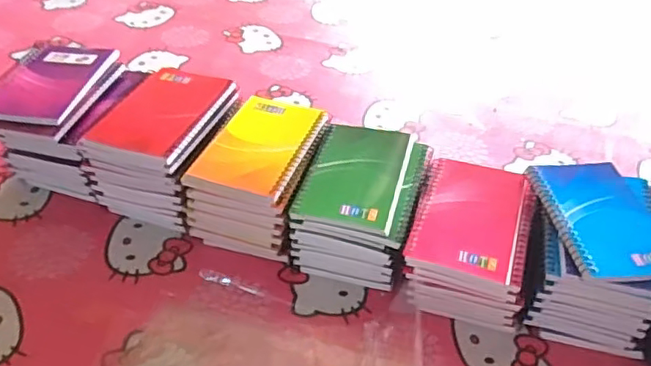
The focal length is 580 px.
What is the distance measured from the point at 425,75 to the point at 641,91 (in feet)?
0.95

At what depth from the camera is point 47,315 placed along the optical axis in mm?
476

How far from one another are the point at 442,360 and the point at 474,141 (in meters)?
0.29

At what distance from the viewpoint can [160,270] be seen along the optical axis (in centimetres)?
51.8

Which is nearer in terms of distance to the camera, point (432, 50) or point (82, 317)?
point (82, 317)

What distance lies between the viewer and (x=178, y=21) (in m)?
0.87

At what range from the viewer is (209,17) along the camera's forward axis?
0.88m

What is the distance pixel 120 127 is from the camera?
0.52 m

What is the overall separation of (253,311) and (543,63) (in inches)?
21.75

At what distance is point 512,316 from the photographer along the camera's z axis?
1.514 feet

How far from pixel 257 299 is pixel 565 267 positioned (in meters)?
0.25

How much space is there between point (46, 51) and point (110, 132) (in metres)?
0.18

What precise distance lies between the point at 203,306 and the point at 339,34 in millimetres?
504

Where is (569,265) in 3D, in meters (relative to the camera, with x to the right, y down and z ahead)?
(0.187, 0.063, 0.431)

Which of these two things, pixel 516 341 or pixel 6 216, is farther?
pixel 6 216

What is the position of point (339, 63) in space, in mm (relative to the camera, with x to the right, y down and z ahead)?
(20, -164, 795)

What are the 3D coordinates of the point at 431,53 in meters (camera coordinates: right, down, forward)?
(0.153, -0.184, 0.822)

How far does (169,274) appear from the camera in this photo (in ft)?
1.69

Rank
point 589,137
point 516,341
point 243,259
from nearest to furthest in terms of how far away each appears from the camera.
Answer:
point 516,341 → point 243,259 → point 589,137

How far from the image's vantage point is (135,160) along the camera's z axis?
513mm

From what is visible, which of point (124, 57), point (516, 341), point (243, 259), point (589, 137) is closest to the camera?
point (516, 341)

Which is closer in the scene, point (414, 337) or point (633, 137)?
point (414, 337)

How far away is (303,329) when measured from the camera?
0.47 metres
